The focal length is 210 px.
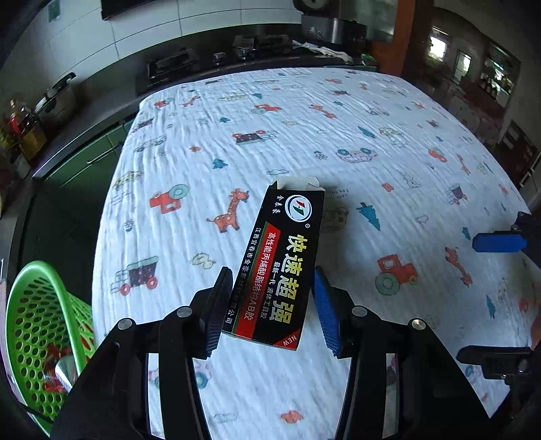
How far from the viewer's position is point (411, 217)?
0.598 feet

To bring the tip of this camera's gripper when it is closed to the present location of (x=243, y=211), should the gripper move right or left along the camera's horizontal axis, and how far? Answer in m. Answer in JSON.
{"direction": "left", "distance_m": 0.025}

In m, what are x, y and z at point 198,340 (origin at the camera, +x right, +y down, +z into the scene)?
(-0.029, 0.047, 0.067)

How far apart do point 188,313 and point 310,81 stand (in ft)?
1.556

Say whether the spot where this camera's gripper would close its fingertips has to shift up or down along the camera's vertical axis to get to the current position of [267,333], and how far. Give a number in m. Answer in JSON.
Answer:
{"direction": "down", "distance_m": 0.025}

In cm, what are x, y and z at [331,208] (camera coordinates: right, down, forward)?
(5.5, -1.0, 18.8)

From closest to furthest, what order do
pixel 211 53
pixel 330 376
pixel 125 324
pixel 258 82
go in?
pixel 125 324
pixel 330 376
pixel 258 82
pixel 211 53

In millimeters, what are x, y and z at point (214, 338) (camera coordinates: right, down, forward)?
(-25, 51, 76)

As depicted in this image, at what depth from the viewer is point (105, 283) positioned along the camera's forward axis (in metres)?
0.142

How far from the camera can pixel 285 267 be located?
11.8 centimetres

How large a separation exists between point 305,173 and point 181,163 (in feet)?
0.475

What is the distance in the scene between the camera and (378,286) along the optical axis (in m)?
0.146

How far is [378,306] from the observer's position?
13.7 cm

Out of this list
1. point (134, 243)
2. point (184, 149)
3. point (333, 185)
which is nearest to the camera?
point (134, 243)

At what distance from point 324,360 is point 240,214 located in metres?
0.138

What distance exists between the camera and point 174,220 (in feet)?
0.596

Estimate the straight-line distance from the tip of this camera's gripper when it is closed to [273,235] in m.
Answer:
0.024

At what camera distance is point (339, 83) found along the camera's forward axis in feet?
1.265

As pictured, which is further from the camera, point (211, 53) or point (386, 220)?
point (211, 53)

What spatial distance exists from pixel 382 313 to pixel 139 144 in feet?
1.213

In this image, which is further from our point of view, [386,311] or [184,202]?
[184,202]

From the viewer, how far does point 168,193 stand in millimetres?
201

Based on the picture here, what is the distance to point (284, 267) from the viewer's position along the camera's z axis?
0.118 metres

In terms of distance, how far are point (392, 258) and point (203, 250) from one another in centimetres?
16.2

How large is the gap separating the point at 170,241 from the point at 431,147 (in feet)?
1.281

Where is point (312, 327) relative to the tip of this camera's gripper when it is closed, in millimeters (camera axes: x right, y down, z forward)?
(29, 42, 1)

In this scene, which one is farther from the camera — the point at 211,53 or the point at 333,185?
the point at 211,53
